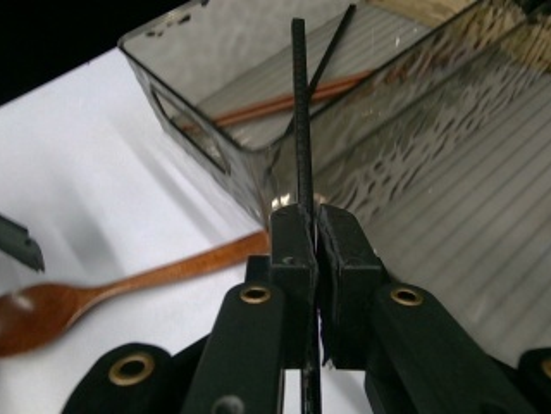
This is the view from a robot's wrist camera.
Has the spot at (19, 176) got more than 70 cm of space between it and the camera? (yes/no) No
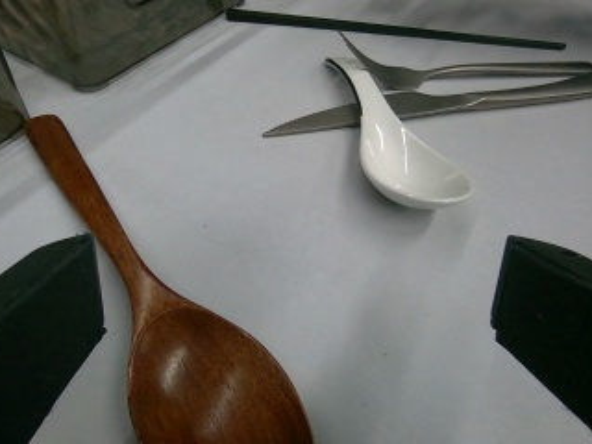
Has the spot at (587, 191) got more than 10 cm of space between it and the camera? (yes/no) Yes
